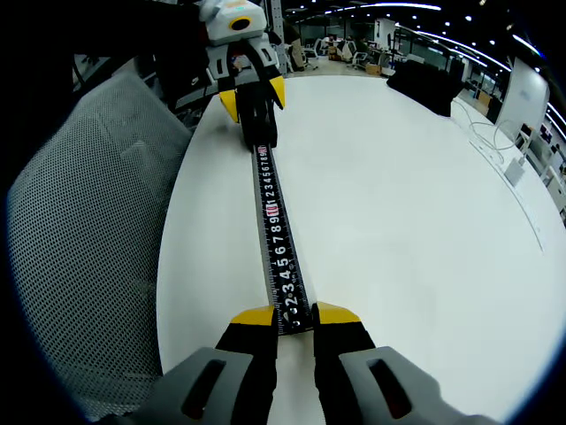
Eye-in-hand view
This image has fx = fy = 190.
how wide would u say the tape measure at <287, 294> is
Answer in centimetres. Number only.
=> 2.5
